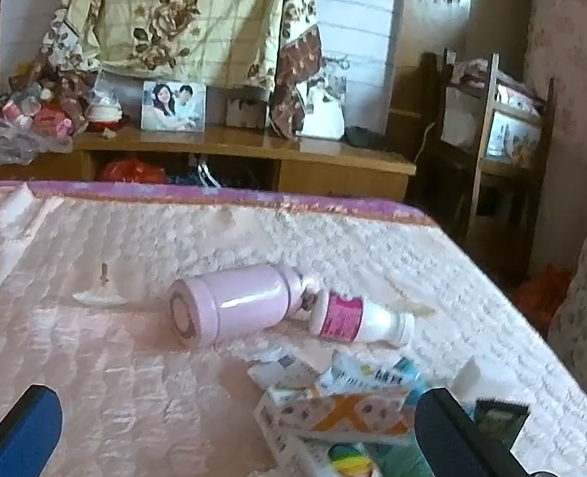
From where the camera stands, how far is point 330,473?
0.229 meters

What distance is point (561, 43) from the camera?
4.725 feet

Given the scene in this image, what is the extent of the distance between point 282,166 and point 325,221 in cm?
82.3

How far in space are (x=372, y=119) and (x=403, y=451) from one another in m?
1.778

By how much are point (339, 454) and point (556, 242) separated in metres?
1.749

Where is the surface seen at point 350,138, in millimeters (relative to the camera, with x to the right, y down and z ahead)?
(250, -431, 1796)

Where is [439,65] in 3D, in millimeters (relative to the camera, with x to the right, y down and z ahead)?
(685, -794, 1748)

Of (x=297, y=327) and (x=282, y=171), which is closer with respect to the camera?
(x=297, y=327)

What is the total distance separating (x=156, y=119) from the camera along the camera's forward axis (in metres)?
1.552

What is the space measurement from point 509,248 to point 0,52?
7.584 feet

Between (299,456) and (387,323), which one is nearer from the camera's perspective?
(299,456)

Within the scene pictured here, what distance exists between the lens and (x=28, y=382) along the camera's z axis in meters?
0.305

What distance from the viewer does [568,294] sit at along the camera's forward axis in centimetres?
103.6

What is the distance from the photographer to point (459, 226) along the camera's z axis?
1572mm

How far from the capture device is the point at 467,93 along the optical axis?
1531 millimetres

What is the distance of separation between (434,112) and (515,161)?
453 mm

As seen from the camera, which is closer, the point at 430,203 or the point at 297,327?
the point at 297,327

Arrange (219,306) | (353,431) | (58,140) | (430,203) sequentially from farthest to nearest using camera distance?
(430,203)
(58,140)
(219,306)
(353,431)

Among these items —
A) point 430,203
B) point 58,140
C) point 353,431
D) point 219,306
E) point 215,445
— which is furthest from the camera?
point 430,203

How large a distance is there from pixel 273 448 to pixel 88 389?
17.5cm

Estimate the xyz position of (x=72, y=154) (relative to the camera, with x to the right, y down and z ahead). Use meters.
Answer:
(-0.780, -0.317, 1.350)

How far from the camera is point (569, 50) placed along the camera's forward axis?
142.5cm

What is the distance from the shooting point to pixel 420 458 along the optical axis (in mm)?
246
